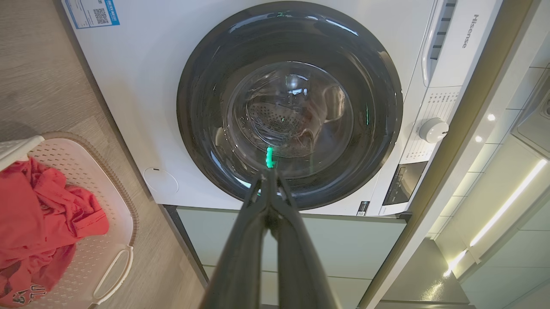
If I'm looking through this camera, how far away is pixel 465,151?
44.4 cm

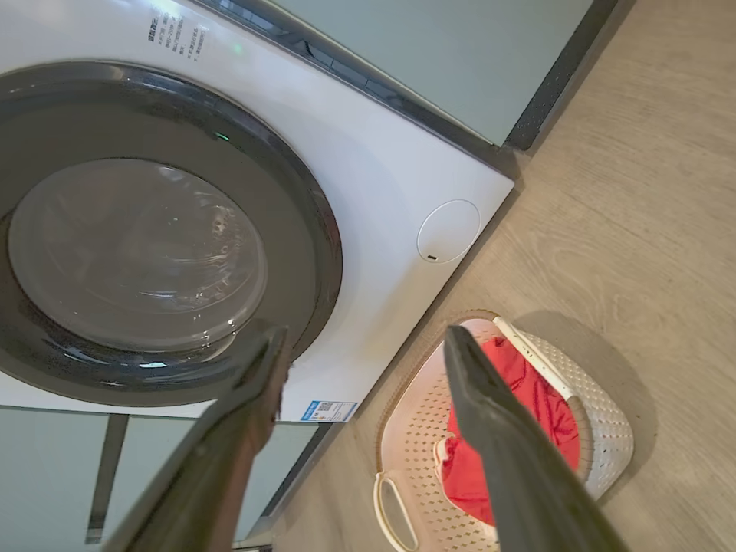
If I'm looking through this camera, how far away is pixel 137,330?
55.7 cm

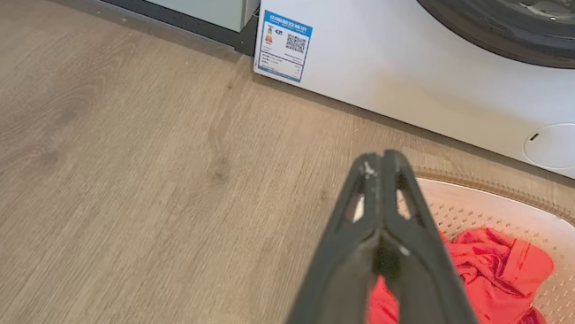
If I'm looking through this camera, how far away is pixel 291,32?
59.9 cm

